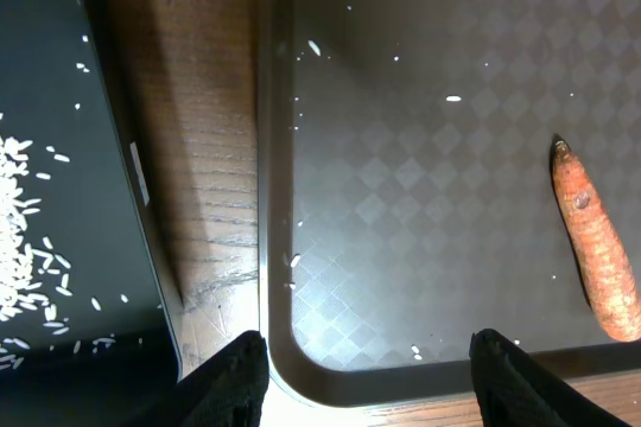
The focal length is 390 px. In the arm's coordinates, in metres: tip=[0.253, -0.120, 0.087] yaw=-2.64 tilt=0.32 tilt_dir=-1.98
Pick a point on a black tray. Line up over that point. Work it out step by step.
Black tray: at (406, 197)
Spot straight below the gripper: (313, 233)
Gap right in the picture ≈ 0.046 m
Gap up in the picture ≈ 0.016 m
Picture right, in the arm's axes = (cos(yaw), sin(yaw)) = (cos(-2.64), sin(-2.64)) = (-0.877, -0.481)
Picture up, in the arm's axes = (-sin(yaw), cos(yaw)) = (0.481, -0.877)
Move = gap right · picture right + gap up · picture up = 0.046 · (-0.877, -0.481) + 0.016 · (0.481, -0.877) = (-0.033, -0.036) m
Target = tip + move = (0.253, -0.120) + (-0.033, -0.036) = (0.220, -0.156) m
Distance to move = √((-0.033)² + (-0.036)²) = 0.049 m
Already lined up (within 0.02 m)? 0.049 ≥ 0.02, so no
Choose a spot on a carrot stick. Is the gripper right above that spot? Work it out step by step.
Carrot stick: at (598, 249)
Spot straight below the gripper: (313, 233)
Gap right in the picture ≈ 0.150 m
Gap up in the picture ≈ -0.014 m
Picture right, in the arm's axes = (cos(yaw), sin(yaw)) = (cos(-2.64), sin(-2.64)) = (-0.877, -0.481)
Picture up, in the arm's axes = (-sin(yaw), cos(yaw)) = (0.481, -0.877)
Move = gap right · picture right + gap up · picture up = 0.150 · (-0.877, -0.481) + (-0.014) · (0.481, -0.877) = (-0.138, -0.060) m
Target = tip + move = (0.253, -0.120) + (-0.138, -0.060) = (0.115, -0.180) m
Distance to move = √((-0.138)² + (-0.060)²) = 0.150 m
Lined up (within 0.02 m)? 0.150 ≥ 0.02, so no
